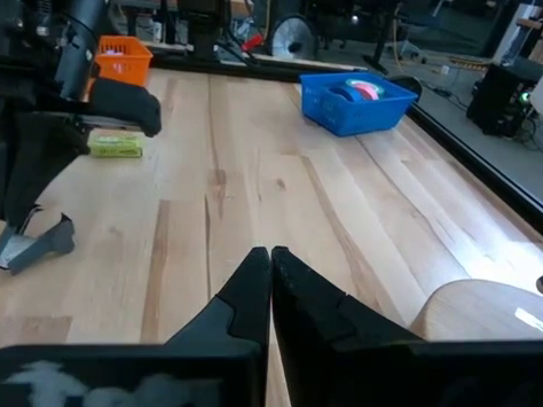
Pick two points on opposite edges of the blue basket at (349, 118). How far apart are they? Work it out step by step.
Real size ≈ 16.1 cm
Edge pixels: (301, 106), (412, 101)
Apparent size = sqrt((412 - 301)^2 + (106 - 101)^2) = 111 px
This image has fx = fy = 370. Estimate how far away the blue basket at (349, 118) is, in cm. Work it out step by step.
Depth = focal length * real size / apparent size = 370 * 16.1 / 111 = 53.7 cm
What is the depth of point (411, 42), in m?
4.070
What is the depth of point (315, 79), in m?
0.555
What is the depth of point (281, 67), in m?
0.733
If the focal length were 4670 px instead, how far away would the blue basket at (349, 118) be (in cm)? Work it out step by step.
Depth = focal length * real size / apparent size = 4670 * 16.1 / 111 = 677.4 cm
